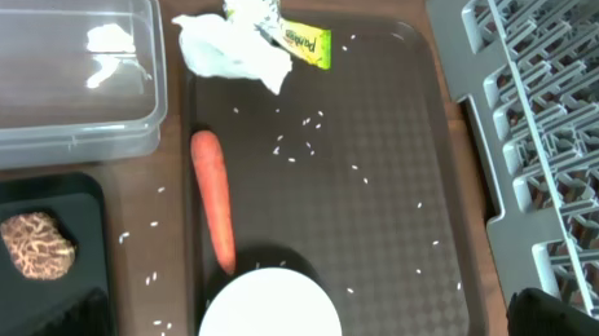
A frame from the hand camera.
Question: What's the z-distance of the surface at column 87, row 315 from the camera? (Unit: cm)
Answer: Somewhere near 8.7 centimeters.

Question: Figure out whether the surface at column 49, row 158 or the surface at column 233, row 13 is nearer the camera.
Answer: The surface at column 49, row 158 is the nearer one.

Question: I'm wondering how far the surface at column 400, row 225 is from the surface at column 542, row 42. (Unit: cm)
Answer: Straight line: 30.6 centimeters.

